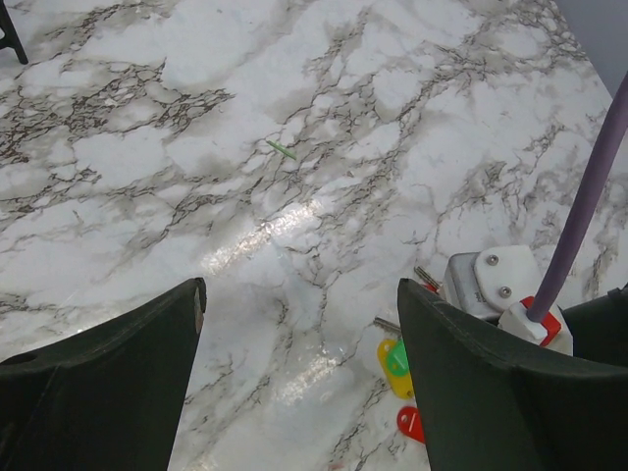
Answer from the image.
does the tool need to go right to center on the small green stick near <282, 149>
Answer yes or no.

no

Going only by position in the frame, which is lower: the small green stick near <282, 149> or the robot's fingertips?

the robot's fingertips

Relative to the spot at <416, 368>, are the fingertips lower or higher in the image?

higher

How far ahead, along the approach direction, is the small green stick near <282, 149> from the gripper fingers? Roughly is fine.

about 0.18 m

